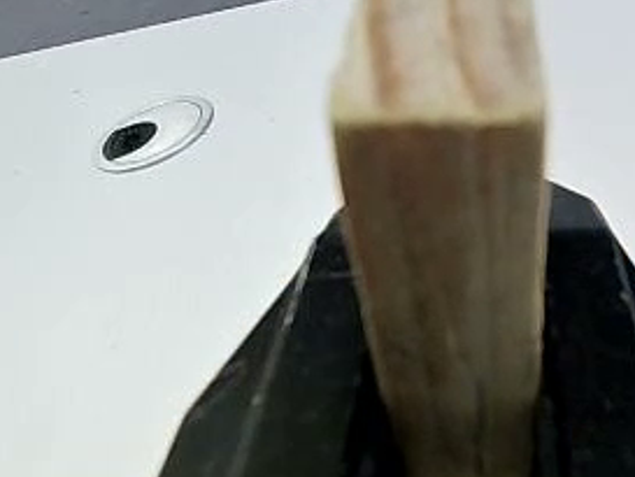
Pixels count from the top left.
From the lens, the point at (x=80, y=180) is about 36.2 cm away.
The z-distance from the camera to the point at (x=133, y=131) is 37.7 cm.
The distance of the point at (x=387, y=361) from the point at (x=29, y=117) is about 41.5 cm.
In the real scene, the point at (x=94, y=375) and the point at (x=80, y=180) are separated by 12.7 cm, point to point.
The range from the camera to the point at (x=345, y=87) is 5.2 cm.
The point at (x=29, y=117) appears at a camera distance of 43.0 cm.
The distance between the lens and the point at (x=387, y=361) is 5.9 cm.
